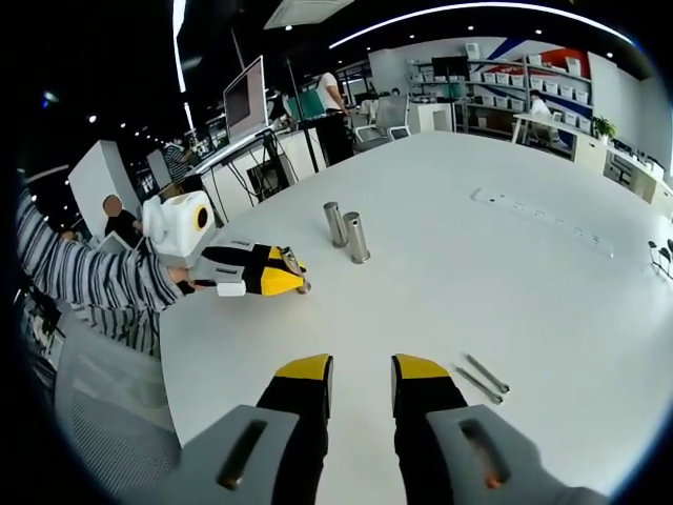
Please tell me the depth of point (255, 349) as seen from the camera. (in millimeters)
Looking through the camera, point (255, 349) is about 214 millimeters away.
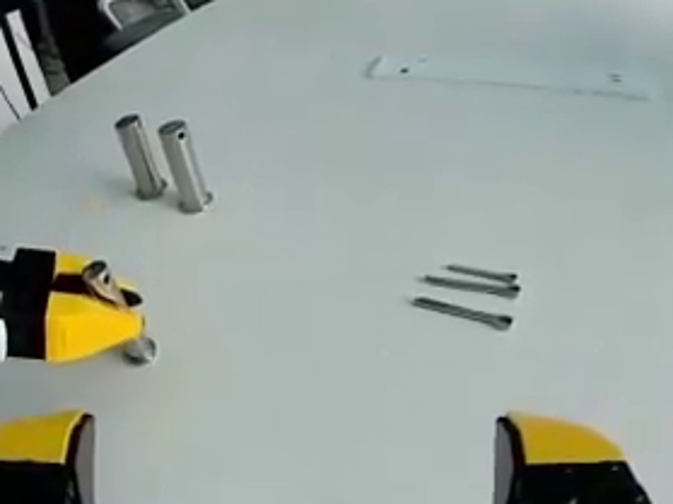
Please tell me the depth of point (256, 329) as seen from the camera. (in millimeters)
Looking through the camera, point (256, 329) is about 265 millimeters away.
